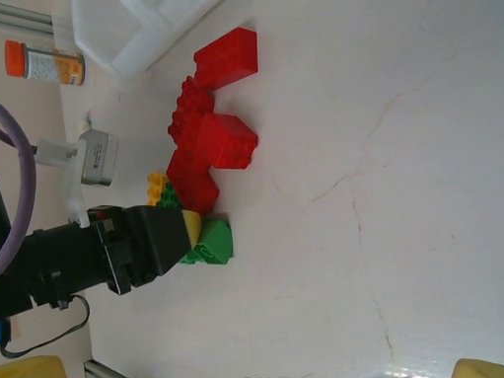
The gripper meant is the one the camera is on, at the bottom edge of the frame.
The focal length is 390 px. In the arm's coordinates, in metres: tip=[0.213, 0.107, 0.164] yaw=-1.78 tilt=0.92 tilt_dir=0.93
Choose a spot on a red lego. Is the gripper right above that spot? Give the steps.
Red lego: at (225, 61)
Going straight down, the gripper lands at: (495, 280)
Offset right in the image: about -0.203 m
Offset up in the image: about 0.146 m
Image right, in the arm's axes = (cos(yaw), sin(yaw)) = (cos(-1.78), sin(-1.78)) = (-0.208, -0.978)
Image up, in the arm's axes = (-sin(yaw), cos(yaw)) = (0.978, -0.208)
Move = offset right * image right + offset up * image up = -0.203 * (-0.208, -0.978) + 0.146 * (0.978, -0.208) = (0.185, 0.168) m
Target = tip + move = (0.213, 0.107) + (0.185, 0.168) = (0.398, 0.275) m
Distance to move = sqrt(0.185^2 + 0.168^2) = 0.250 m
Lined up (within 0.02 m)? 0.250 >= 0.02, so no
